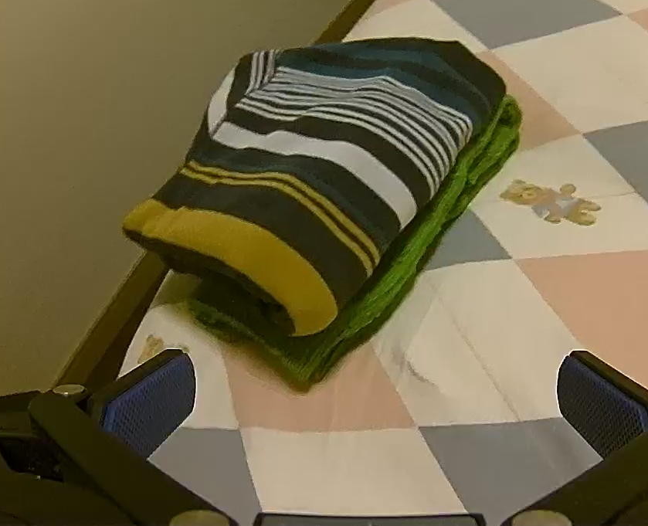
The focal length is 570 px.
Of pixel (326, 32) and pixel (87, 66), the camera is closer to pixel (87, 66).
Of pixel (159, 11) and pixel (407, 382), the camera is closer to pixel (407, 382).
Of pixel (364, 300) and pixel (136, 127), the camera is closer to pixel (364, 300).
